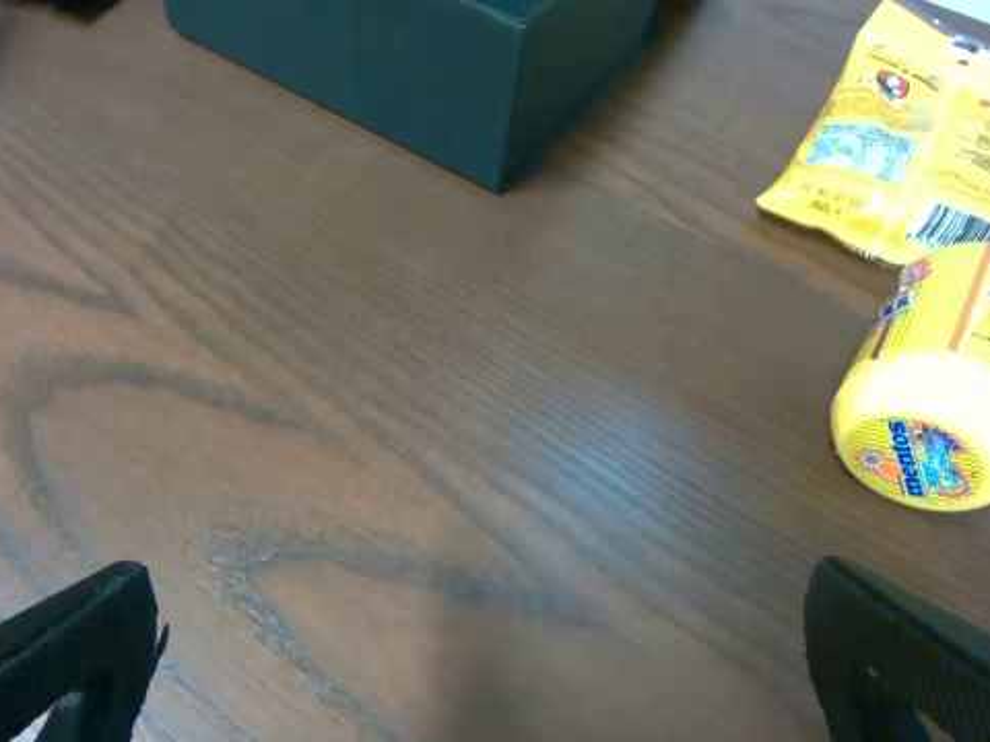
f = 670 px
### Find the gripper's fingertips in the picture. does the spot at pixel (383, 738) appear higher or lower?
In the picture, the spot at pixel (383, 738) appears lower than the gripper's fingertips.

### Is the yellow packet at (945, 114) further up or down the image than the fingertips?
The yellow packet at (945, 114) is further up in the image.

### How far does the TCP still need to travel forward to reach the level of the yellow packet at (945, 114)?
About 27.0 cm.

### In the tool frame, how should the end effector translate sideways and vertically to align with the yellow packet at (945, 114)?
It's 22.6 cm right and 5.0 cm up in the gripper's frame.

